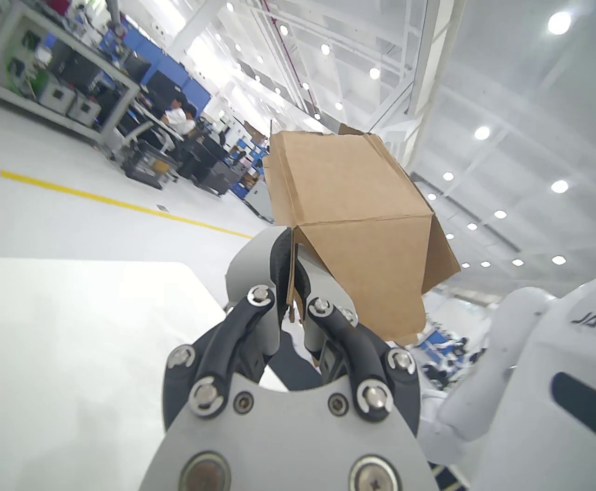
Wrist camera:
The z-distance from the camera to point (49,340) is 34.5 centimeters.
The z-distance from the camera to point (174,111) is 313.7 centimeters.
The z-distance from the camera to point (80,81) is 234.9 centimeters.
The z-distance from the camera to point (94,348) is 38.9 centimeters.
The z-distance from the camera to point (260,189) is 643.1 centimeters.
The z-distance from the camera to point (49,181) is 152.8 centimeters.
